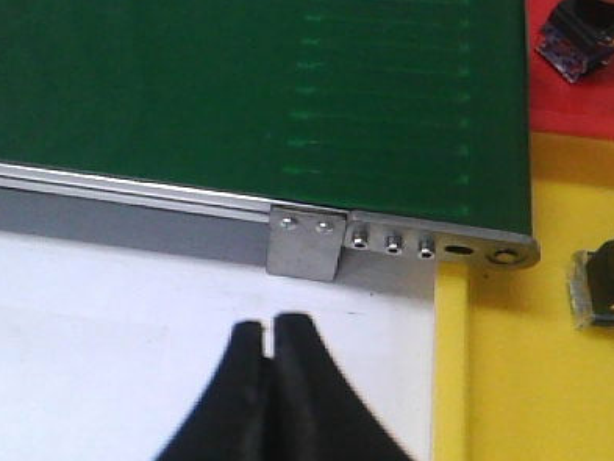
**How far away from the viewer does point (163, 199) sit?
A: 33.1cm B: 58.1cm**
A

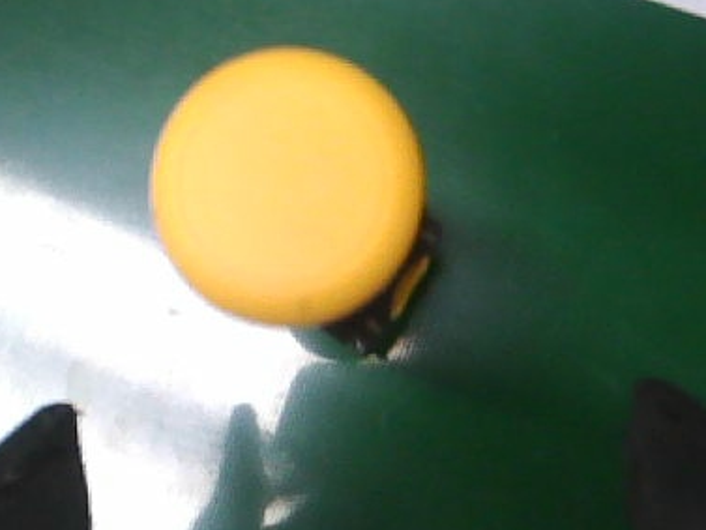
**How far away from the viewer does point (145, 500) sit?
A: 4.4cm B: 19.2cm C: 9.2cm**
B

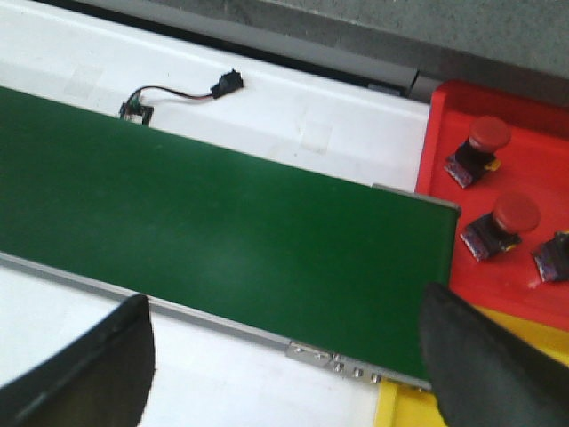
**How far away from the viewer does the red tray at (533, 159) sit?
A: 85.9cm B: 15.5cm C: 48.5cm D: 27.4cm**
C

